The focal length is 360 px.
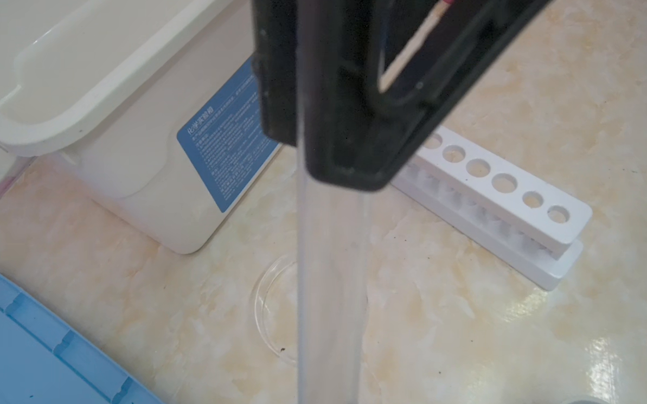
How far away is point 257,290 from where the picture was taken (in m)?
0.308

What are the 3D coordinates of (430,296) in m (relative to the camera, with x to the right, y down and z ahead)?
(0.084, 0.070, 0.282)

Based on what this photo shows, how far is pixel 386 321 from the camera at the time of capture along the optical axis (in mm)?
277

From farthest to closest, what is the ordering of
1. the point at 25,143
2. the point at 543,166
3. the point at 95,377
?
the point at 543,166 > the point at 95,377 > the point at 25,143

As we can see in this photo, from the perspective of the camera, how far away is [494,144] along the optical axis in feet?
1.160

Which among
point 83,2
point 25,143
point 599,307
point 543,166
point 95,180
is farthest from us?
point 83,2

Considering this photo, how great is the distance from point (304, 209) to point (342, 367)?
0.107 feet

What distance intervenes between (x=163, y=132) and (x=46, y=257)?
0.749 feet

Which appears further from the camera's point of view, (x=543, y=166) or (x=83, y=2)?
(x=83, y=2)

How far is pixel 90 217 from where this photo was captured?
1.254 feet

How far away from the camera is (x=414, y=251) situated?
12.02 inches

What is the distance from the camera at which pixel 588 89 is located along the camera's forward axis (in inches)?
14.67

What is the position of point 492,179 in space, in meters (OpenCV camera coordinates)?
(0.127, -0.015, 0.275)

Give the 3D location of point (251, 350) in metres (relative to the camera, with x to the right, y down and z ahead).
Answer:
(-0.057, 0.109, 0.281)

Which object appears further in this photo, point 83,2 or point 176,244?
point 83,2

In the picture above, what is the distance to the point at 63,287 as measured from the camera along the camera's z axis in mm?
340

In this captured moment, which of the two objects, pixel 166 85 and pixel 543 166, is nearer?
pixel 166 85

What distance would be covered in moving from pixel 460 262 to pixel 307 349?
24.9 cm

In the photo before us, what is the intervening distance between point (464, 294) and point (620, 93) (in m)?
0.262

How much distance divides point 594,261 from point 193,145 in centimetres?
31.6

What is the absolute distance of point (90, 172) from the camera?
219 mm

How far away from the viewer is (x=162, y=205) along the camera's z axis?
272 millimetres

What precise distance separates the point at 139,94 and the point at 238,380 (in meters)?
0.198
